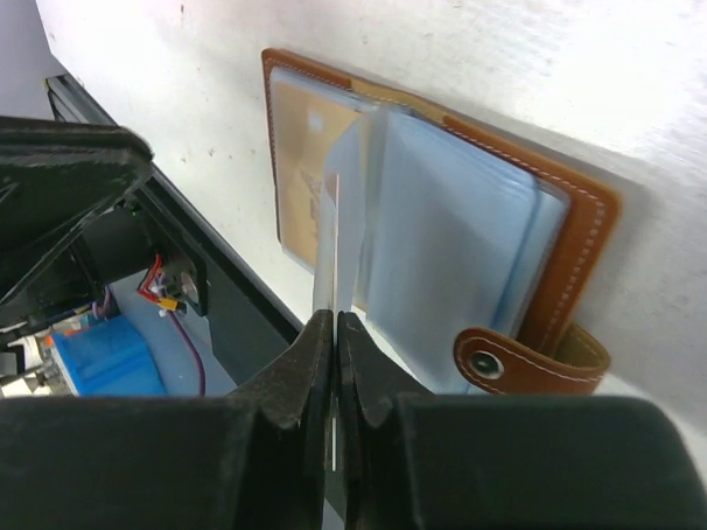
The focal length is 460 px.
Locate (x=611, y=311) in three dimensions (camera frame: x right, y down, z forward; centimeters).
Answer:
(7.3, 1.3, 13.0)

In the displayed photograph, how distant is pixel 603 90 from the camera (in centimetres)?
11.0

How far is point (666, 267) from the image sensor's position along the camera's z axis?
0.115 m

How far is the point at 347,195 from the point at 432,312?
0.177 ft

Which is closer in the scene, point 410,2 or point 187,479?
point 187,479

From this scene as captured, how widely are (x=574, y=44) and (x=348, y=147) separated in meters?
0.083

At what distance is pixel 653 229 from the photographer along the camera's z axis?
0.114 metres

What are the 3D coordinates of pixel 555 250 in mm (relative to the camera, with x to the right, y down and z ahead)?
(53, -4, 121)

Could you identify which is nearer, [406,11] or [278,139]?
[406,11]

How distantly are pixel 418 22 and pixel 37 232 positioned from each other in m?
0.142

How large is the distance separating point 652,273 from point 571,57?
5.8 cm

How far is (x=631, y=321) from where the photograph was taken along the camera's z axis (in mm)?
127

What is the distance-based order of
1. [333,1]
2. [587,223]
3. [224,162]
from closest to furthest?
1. [587,223]
2. [333,1]
3. [224,162]

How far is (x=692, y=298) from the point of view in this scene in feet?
0.371

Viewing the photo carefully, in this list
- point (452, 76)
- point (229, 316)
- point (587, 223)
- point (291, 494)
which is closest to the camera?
point (291, 494)

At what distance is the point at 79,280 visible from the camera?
1.240ft

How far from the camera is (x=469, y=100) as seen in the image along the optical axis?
138 millimetres

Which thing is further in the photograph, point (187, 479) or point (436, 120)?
point (436, 120)

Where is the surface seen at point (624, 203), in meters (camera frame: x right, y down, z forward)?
(0.069, -0.015, 0.116)

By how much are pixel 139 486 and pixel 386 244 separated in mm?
154

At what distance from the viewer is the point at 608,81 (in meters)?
0.108

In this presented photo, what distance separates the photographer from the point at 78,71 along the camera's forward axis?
1.463ft

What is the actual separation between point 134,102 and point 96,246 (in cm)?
12.9
